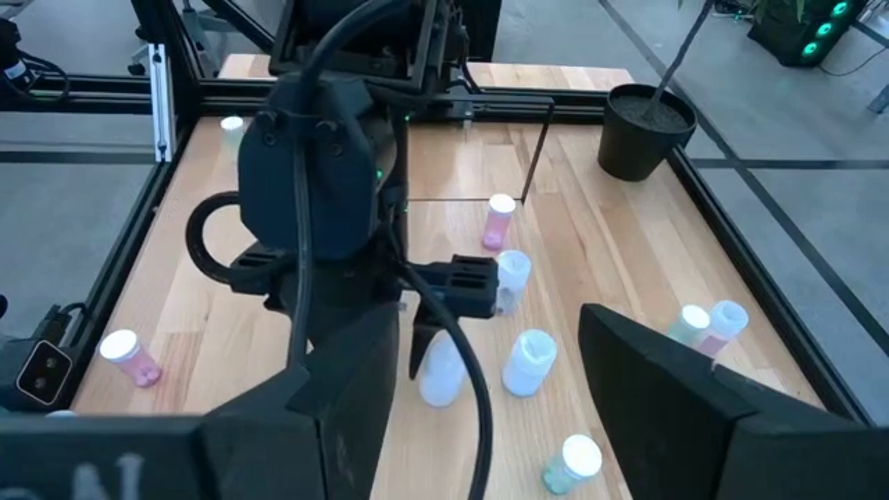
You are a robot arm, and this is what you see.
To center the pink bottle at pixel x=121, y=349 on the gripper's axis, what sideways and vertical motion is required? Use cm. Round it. 27 cm left; 15 cm down.
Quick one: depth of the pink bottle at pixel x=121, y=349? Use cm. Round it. Approximately 36 cm.
